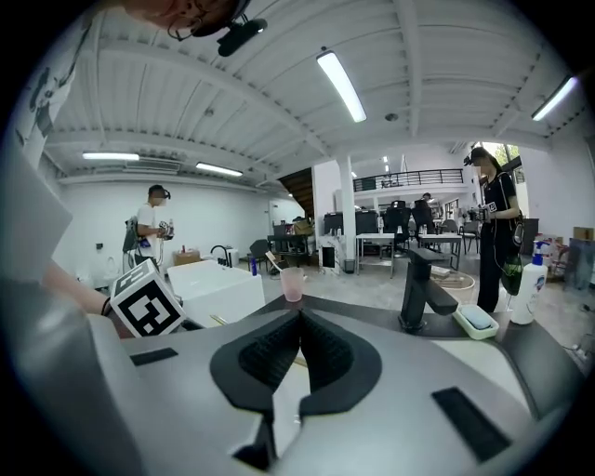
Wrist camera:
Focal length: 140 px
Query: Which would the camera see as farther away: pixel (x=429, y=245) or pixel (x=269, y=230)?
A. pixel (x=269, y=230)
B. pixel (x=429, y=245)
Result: A.
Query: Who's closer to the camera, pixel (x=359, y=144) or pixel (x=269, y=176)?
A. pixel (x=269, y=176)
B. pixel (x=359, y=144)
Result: B.
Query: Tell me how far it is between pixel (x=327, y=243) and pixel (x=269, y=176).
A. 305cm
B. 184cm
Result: A.
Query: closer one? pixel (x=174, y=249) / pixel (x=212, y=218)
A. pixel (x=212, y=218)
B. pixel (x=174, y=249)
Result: B.
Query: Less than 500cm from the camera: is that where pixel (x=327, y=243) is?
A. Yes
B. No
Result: A.
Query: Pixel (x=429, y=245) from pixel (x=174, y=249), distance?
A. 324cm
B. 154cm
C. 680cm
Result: C.
